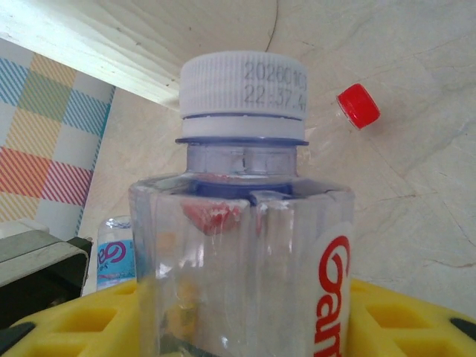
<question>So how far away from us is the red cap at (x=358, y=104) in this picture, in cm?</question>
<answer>20.9 cm.</answer>
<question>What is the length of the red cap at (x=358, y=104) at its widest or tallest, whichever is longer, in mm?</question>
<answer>31 mm.</answer>
